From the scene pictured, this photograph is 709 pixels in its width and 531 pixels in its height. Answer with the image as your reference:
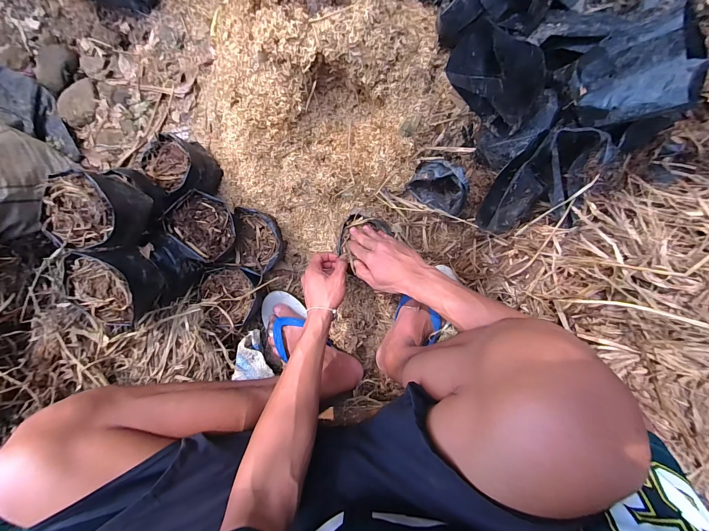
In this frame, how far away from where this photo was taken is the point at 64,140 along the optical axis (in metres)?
0.670

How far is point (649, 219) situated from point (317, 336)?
0.466m

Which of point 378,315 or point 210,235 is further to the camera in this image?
point 378,315

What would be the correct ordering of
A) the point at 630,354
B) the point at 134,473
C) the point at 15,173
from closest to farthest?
the point at 134,473
the point at 630,354
the point at 15,173

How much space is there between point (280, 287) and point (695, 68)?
0.752 meters

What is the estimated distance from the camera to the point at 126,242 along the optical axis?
1.624ft

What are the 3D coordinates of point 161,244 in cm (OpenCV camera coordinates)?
(-34.7, -3.8, 55.9)

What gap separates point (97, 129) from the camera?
2.225ft

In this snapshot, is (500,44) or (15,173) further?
(15,173)

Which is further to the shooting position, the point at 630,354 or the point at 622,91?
the point at 622,91

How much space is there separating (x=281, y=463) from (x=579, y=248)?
0.509 m

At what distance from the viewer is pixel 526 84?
0.415 m

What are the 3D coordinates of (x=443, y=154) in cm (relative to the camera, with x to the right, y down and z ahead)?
(17.6, -21.9, 61.6)

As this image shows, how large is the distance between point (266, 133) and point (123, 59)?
1.335 feet

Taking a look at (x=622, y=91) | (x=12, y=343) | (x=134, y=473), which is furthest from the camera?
(x=12, y=343)

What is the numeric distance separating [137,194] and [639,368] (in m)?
0.754

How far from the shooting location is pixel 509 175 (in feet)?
1.493

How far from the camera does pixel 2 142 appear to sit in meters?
0.577

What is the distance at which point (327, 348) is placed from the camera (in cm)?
62.9

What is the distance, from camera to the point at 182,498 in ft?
1.206

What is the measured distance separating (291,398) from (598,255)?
47.4 centimetres

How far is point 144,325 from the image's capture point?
56.7cm

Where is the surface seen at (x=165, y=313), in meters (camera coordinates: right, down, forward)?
(-0.359, 0.091, 0.592)
